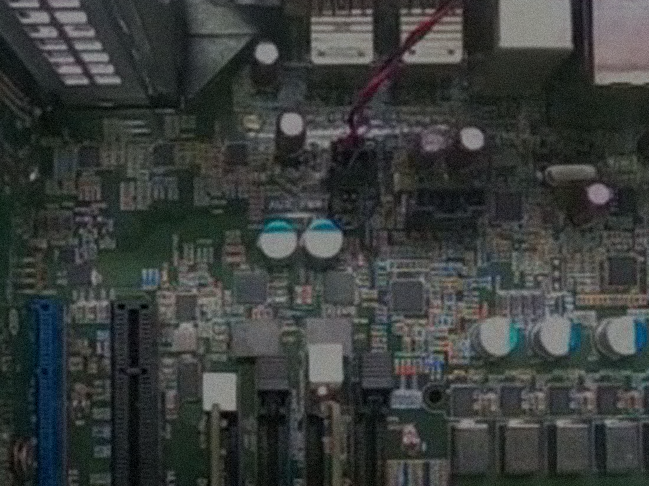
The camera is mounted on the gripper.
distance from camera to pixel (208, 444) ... 19 cm
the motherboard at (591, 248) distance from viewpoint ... 20 cm
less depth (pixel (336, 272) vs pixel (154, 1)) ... pixel (154, 1)
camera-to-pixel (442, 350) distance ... 20 cm
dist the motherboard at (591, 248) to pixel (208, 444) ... 9 cm
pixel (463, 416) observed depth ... 20 cm
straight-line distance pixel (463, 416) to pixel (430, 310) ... 2 cm
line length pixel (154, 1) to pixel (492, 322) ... 9 cm
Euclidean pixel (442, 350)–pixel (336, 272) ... 3 cm
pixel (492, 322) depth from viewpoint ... 19 cm
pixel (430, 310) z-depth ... 20 cm
